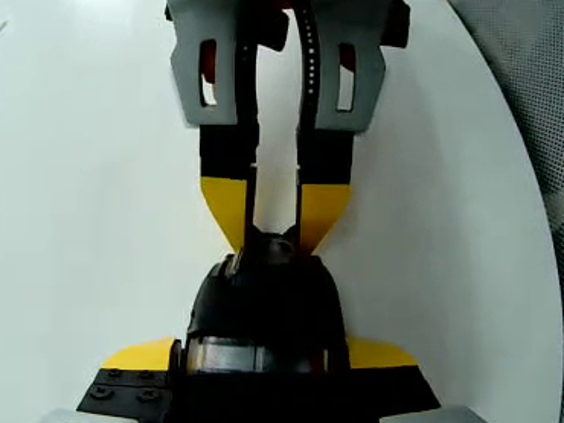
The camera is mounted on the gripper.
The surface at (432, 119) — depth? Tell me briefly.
20.3 centimeters or so.

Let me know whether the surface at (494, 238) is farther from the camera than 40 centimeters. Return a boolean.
false

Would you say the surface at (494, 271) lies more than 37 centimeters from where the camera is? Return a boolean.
false

